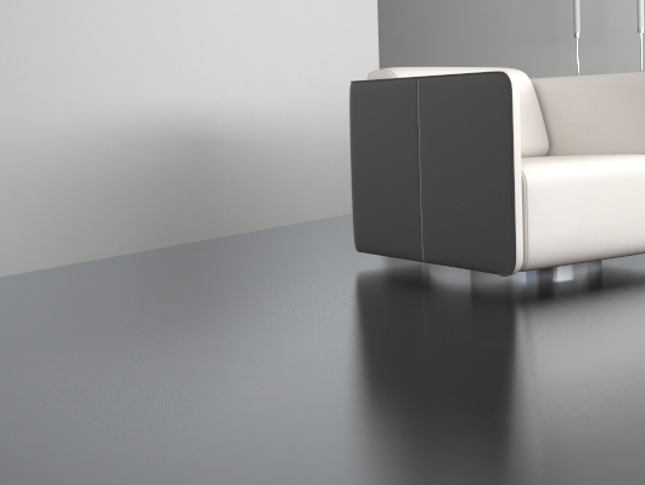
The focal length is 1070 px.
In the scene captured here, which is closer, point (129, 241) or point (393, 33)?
point (129, 241)

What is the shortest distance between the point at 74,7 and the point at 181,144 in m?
0.79

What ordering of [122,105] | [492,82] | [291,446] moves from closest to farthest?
1. [291,446]
2. [492,82]
3. [122,105]

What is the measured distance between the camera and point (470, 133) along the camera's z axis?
324 cm

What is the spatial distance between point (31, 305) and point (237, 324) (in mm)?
787

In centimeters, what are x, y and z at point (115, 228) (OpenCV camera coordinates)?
(-82, -6, 440)

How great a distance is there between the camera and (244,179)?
506 cm

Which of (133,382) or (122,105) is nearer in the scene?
(133,382)

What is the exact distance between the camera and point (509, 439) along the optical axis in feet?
5.87

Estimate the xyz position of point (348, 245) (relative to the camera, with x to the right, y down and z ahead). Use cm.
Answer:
(11, 1, 446)

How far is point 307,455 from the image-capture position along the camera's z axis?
1.77 m

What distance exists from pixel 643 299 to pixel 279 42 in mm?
2774

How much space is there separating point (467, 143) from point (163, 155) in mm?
1754

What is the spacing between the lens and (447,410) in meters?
1.98

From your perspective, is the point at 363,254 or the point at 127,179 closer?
the point at 363,254

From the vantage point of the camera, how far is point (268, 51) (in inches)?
204

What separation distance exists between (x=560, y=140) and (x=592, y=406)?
6.87 feet

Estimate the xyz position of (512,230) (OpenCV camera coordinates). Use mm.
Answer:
(561, -33, 3132)

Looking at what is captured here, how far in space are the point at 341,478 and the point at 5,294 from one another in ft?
7.16

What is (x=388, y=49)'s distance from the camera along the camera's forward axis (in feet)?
24.9

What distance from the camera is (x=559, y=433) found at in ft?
5.93

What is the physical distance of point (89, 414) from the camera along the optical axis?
2085 mm

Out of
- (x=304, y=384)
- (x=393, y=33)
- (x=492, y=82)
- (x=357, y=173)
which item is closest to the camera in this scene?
(x=304, y=384)
